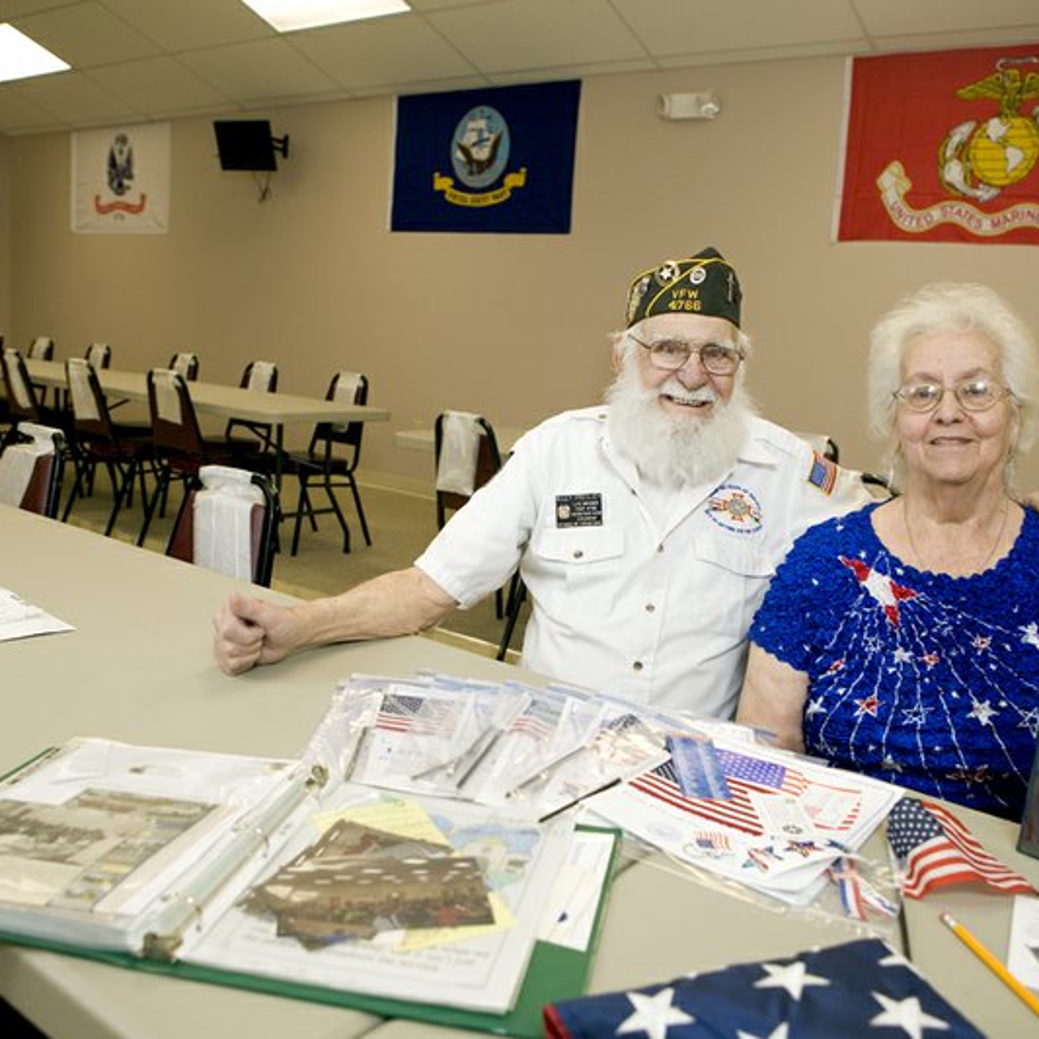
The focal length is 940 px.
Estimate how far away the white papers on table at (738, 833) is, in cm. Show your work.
Opposite edges: (587, 806), (901, 792)
Physical size: about 35.6 cm
Size in pixels = sqrt((901 - 587)^2 + (806 - 792)^2) = 314 px
Depth = focal length * physical size / size in pixels = 940 * 35.6 / 314 = 106.6 cm
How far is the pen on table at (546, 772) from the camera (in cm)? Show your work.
Opposite edges: (507, 798), (581, 745)
Physical size: about 10.8 cm
Size in pixels = sqrt((581 - 507)^2 + (798 - 745)^2) = 91 px
Depth = focal length * physical size / size in pixels = 940 * 10.8 / 91 = 111.6 cm
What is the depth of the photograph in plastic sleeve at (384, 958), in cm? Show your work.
Opposite edges: (213, 902), (531, 956)
Physical size: about 27.5 cm
Size in pixels = sqrt((531 - 213)^2 + (956 - 902)^2) = 323 px
Depth = focal length * physical size / size in pixels = 940 * 27.5 / 323 = 80.0 cm
